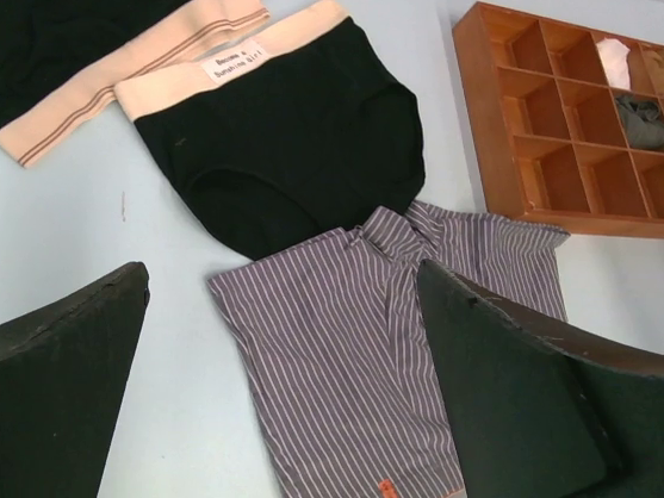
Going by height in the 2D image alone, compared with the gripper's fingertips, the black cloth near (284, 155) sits higher.
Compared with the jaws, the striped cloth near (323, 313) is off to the right.
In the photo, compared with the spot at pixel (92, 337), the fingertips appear higher.
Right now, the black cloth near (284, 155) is 11 inches from the gripper tips.
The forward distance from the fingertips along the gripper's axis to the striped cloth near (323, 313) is 4 inches.
